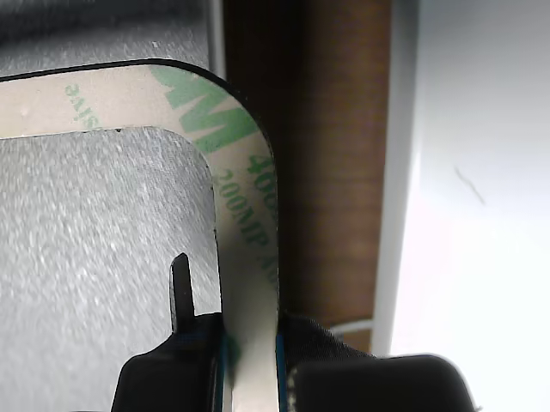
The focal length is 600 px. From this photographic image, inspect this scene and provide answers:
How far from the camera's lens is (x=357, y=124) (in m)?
0.419

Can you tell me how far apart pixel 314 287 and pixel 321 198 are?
8.1 cm

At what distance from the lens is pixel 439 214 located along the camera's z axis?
7.32 inches

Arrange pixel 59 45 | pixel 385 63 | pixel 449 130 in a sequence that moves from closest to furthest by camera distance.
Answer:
pixel 59 45, pixel 449 130, pixel 385 63

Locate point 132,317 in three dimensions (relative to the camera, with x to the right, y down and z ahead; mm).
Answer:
(-39, 25, 146)

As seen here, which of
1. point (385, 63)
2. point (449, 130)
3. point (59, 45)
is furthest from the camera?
point (385, 63)

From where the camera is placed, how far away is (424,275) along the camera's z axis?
0.646 ft

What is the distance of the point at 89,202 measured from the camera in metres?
0.129

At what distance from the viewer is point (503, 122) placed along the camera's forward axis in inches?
6.64

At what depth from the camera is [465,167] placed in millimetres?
178

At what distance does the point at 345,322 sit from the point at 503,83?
365mm

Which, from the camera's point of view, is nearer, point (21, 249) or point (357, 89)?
point (21, 249)

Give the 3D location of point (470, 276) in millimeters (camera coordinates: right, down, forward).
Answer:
(65, 20, 199)

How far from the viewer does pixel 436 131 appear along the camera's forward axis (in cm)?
17.2

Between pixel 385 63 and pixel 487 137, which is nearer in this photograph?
pixel 487 137

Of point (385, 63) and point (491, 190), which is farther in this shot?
point (385, 63)

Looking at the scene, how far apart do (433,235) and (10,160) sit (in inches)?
5.20

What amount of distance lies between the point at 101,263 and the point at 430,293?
0.115 m

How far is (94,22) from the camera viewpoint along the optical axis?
0.355ft

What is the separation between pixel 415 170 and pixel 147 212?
0.285 ft

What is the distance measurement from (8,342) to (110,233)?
52mm

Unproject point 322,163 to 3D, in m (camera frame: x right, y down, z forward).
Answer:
(0.027, -0.041, 0.432)

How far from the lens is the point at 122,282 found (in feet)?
0.462
